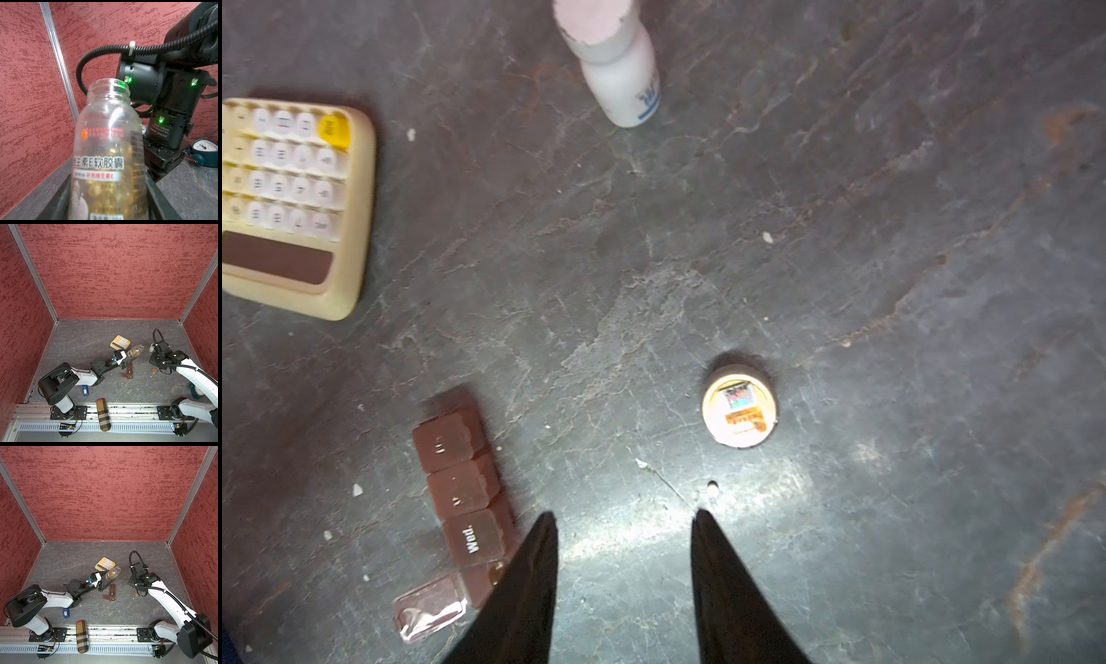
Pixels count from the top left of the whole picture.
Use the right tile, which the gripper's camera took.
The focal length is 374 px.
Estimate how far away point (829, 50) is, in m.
0.186
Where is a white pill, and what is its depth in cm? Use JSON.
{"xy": [712, 489], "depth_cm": 21.2}
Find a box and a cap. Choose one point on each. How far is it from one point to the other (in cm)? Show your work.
Box: at (463, 489), depth ~ 22.7 cm
Cap: at (739, 407), depth ~ 19.3 cm
Gap in the image plane ~ 16.6 cm
Depth gap = 22.7 - 19.3 = 3.4 cm
Total distance = sqrt(gap in the image plane**2 + depth gap**2) = sqrt(16.6**2 + 3.4**2) = 16.9 cm
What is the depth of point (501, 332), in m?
0.240
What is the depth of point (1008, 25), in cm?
16.8
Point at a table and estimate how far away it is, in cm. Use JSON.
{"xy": [900, 345], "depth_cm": 18.7}
